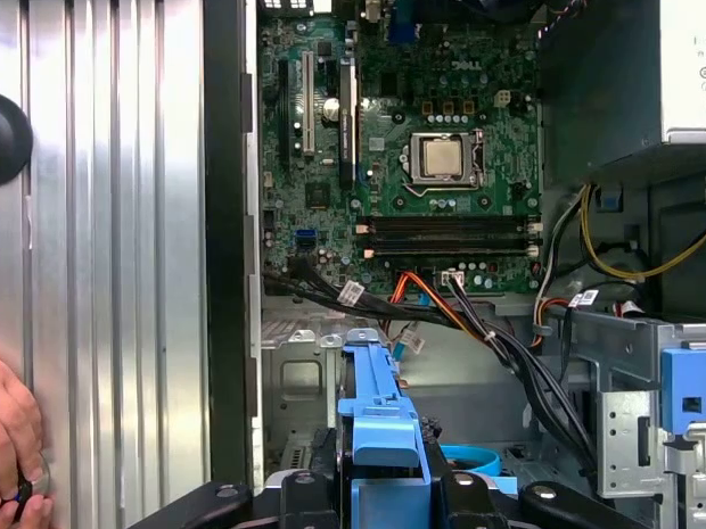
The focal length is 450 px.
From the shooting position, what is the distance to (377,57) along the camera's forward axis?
1.297 ft

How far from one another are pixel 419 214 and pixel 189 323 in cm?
22.5

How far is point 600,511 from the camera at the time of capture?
97mm

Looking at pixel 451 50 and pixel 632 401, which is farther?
pixel 451 50

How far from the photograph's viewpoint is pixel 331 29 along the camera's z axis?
0.393m

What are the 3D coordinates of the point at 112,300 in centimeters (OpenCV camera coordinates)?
(-21.5, 3.3, 39.8)

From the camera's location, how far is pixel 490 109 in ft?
1.307

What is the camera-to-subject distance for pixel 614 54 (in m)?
0.303

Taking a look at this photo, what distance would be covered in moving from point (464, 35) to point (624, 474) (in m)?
0.357

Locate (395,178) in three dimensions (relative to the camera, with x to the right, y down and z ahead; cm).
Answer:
(3.7, -7.5, 39.3)

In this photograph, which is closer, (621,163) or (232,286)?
(232,286)

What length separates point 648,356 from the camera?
0.262 m

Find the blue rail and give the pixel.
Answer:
[378, 420]

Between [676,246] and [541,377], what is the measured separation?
0.176 meters

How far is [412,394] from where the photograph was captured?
0.410m

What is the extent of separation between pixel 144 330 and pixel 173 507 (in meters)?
0.337

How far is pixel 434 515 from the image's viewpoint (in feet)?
0.371
